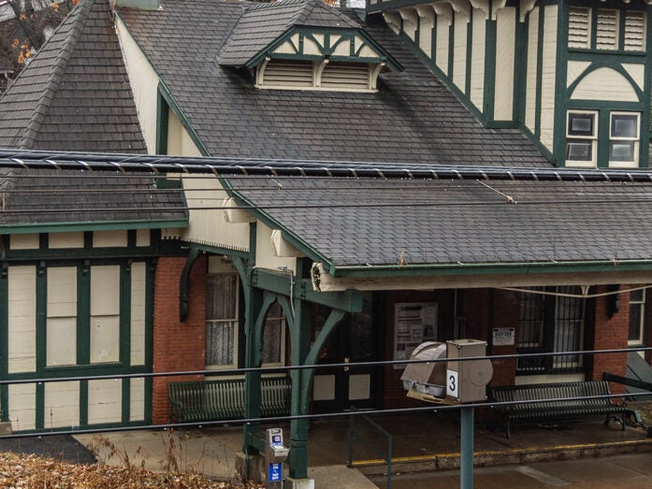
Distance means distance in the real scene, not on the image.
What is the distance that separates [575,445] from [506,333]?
2511 millimetres

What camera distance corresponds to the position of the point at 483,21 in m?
21.8

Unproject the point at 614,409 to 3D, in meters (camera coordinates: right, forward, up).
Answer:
(5.06, 21.00, -2.89)

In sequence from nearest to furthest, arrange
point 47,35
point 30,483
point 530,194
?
point 30,483 → point 530,194 → point 47,35

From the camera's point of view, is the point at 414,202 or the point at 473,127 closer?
the point at 414,202

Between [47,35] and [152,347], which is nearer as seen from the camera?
[152,347]

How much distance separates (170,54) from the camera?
20847 millimetres

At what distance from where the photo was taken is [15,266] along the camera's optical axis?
62.4 ft

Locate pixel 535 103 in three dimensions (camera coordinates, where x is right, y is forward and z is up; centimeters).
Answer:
(376, 2150, 253)

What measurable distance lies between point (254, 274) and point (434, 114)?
5.96 metres

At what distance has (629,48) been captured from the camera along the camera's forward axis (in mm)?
21448

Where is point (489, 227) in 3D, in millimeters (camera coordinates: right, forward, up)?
(2420, 17749, 249)

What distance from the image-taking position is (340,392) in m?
21.0

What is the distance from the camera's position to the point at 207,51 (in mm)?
21247

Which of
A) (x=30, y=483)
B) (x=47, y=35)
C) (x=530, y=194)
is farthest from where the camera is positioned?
(x=47, y=35)

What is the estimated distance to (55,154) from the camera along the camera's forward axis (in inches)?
397

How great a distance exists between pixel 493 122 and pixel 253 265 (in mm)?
6630

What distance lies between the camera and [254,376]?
57.8 ft

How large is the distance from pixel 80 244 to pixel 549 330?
28.4 ft

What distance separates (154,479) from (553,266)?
6.26 metres

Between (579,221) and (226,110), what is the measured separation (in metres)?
5.95

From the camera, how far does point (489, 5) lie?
21.6 m

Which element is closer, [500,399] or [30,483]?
[30,483]
